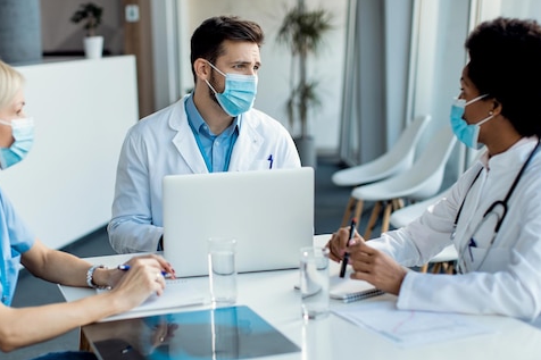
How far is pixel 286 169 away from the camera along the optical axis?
7.40ft

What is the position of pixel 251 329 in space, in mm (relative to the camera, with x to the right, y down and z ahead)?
(-41, 331, 1868)

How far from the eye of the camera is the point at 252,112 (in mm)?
3150

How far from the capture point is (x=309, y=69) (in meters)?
9.13

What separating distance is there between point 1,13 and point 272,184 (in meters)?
3.96

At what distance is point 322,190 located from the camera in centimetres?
773

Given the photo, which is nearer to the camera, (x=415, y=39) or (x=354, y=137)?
(x=415, y=39)

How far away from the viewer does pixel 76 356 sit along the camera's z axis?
204 centimetres

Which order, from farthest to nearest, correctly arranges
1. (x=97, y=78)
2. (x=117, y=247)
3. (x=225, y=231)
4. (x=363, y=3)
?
(x=363, y=3)
(x=97, y=78)
(x=117, y=247)
(x=225, y=231)

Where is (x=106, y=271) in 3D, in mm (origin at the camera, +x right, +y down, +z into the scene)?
(-426, 239, 2190)

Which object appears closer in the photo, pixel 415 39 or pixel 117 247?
pixel 117 247

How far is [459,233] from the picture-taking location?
227cm

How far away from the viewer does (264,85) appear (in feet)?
30.2

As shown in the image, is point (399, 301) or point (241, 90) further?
point (241, 90)

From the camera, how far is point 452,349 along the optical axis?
1.74 m

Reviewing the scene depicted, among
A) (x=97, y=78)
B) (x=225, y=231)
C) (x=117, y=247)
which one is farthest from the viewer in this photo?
(x=97, y=78)

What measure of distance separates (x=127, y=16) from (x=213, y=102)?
18.7 ft

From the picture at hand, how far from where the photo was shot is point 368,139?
309 inches

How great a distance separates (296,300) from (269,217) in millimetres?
273

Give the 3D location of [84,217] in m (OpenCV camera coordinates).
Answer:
(-1.30, 0.26, 5.91)

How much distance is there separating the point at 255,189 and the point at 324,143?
7.20m

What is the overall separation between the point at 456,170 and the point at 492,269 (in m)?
3.95

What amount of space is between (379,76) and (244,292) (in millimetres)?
5847
